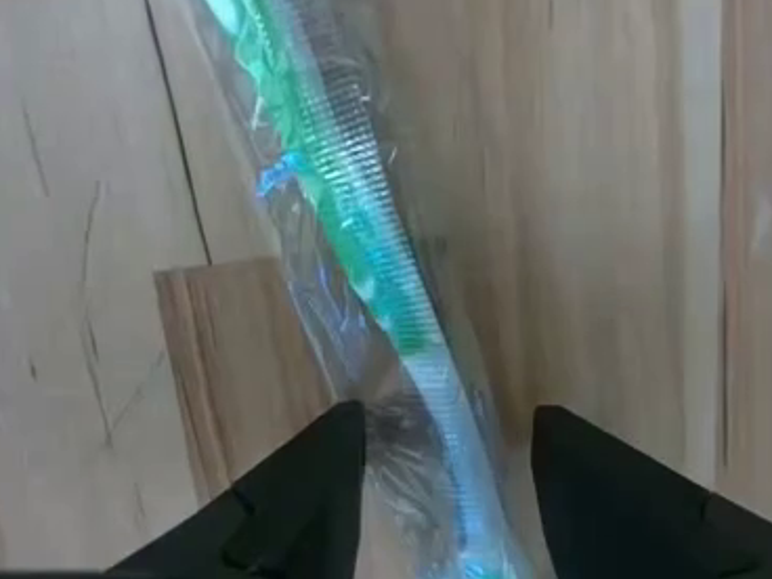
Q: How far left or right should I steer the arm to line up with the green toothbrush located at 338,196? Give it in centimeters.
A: left: 1.7
